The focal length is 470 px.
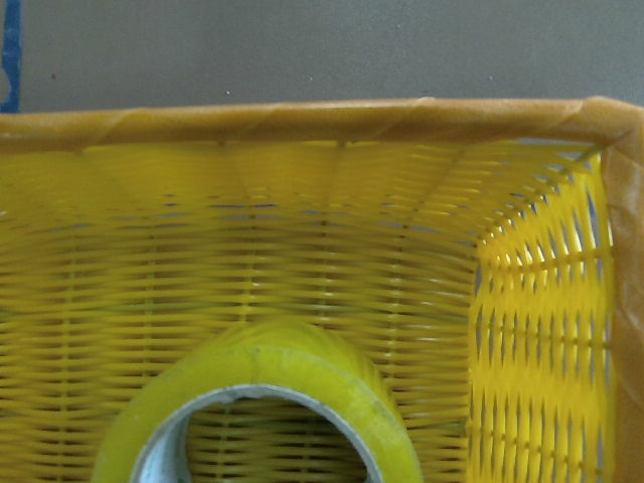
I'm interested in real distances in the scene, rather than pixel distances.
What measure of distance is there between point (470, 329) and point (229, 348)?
10.0 centimetres

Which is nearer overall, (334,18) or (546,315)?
(546,315)

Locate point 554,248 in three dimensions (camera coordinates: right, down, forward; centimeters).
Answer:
(8.1, 0.3, 16.3)

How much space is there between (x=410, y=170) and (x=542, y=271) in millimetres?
60

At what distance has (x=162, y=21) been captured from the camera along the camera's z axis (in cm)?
21.5

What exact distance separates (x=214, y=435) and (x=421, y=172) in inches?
5.29

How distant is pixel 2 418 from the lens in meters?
0.199

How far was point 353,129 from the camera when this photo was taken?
0.468 ft

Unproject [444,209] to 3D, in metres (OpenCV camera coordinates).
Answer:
(0.047, -0.012, 0.181)

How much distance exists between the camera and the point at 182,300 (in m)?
0.198

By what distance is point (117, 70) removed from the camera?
0.215 metres

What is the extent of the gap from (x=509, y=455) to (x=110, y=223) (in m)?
0.184

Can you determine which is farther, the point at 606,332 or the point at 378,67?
the point at 378,67

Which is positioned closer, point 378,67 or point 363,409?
point 363,409

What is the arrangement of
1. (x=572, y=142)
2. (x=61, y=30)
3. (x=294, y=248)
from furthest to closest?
(x=61, y=30) → (x=294, y=248) → (x=572, y=142)

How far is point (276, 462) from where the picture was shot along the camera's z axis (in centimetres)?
19.3

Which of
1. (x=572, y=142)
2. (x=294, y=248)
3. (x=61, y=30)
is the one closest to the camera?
(x=572, y=142)

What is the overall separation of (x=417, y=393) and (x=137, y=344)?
119 mm

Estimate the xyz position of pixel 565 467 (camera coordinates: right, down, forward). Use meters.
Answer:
(0.080, 0.076, 0.154)

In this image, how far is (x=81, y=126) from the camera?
14.2 cm

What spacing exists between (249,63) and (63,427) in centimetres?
17.8

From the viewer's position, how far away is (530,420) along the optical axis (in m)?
0.168

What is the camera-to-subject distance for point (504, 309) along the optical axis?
0.180 metres
